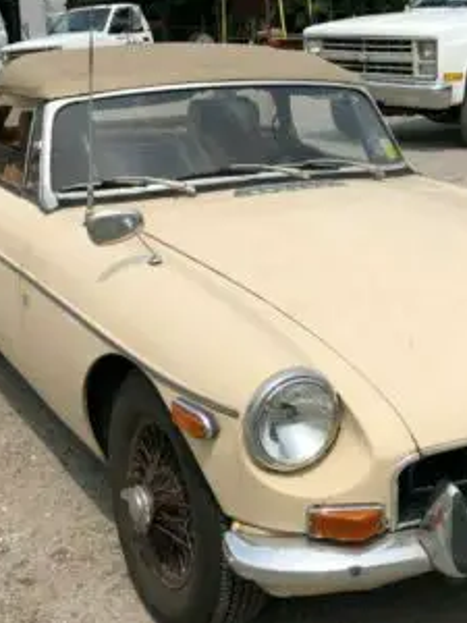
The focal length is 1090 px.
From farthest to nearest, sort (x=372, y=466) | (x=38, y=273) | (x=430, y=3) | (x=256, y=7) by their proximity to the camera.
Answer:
1. (x=256, y=7)
2. (x=430, y=3)
3. (x=38, y=273)
4. (x=372, y=466)

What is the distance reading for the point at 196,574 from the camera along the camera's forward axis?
10.1ft

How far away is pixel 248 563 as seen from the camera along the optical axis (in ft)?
9.10

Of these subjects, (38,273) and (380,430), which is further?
(38,273)

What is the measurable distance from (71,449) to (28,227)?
3.19 feet

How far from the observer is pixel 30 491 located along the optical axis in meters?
4.21

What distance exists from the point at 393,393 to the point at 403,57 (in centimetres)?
891

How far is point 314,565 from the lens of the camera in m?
2.73

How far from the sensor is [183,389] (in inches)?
116

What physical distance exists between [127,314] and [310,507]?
2.98 feet

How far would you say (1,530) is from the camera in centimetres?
393

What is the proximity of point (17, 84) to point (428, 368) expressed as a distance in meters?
2.59

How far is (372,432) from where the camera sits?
2.70 meters

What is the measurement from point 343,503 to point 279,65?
242 cm

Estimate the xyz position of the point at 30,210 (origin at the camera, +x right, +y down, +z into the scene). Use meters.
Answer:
(-0.77, -0.38, 4.20)

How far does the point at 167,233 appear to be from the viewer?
3.73 metres

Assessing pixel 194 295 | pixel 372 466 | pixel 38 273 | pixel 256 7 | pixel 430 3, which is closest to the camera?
pixel 372 466

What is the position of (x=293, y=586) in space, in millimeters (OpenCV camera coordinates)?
(152, 686, 2750)

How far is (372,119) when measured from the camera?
471 cm

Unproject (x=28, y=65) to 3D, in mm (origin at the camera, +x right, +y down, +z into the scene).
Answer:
(-902, -1085, 4859)

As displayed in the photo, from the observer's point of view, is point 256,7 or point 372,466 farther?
point 256,7

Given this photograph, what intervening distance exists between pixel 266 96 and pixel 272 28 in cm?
2331

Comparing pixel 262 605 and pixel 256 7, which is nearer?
pixel 262 605
